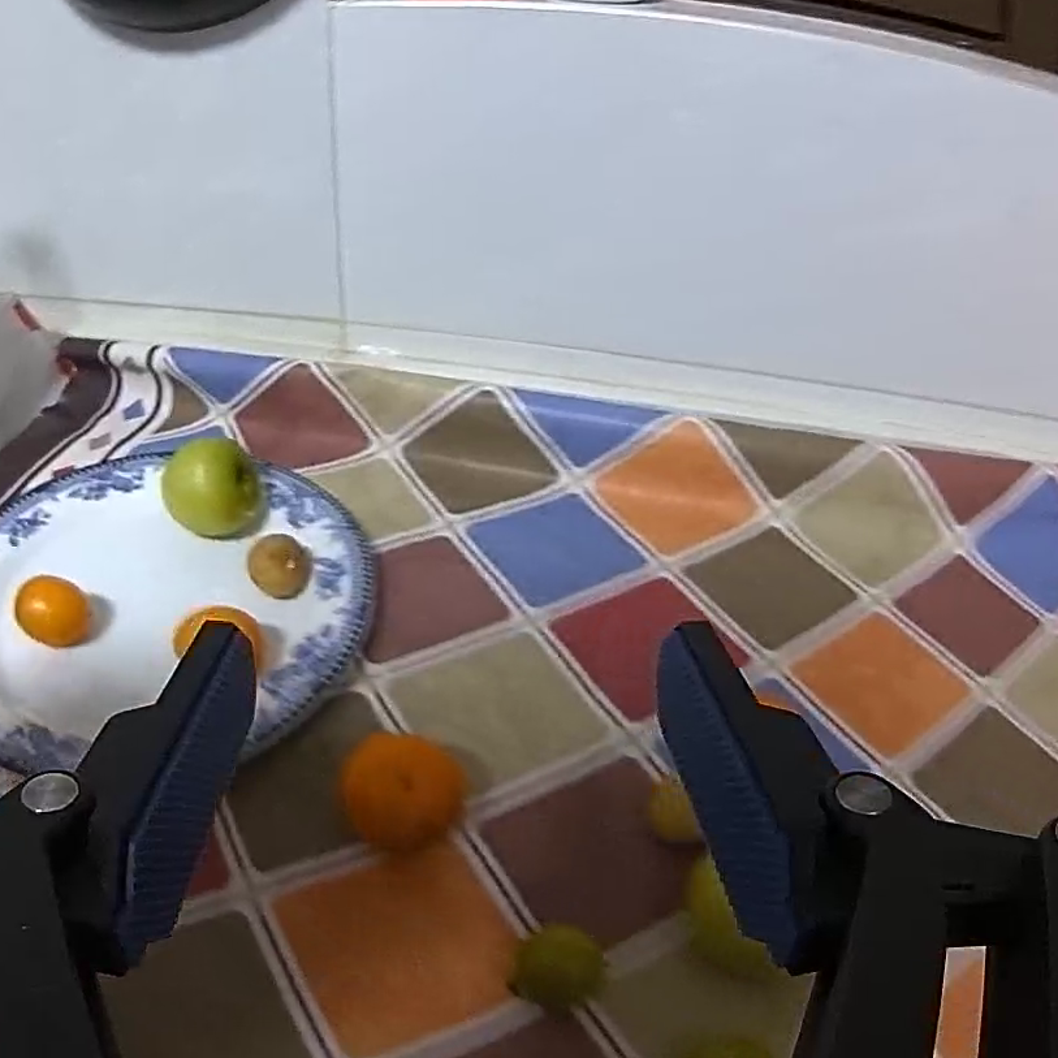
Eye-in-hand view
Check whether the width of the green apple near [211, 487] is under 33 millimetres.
No.
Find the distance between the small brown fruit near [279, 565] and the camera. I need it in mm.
347 millimetres.
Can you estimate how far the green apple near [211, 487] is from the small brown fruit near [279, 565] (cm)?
5.4 centimetres.
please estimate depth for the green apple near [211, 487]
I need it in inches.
14.5 inches.
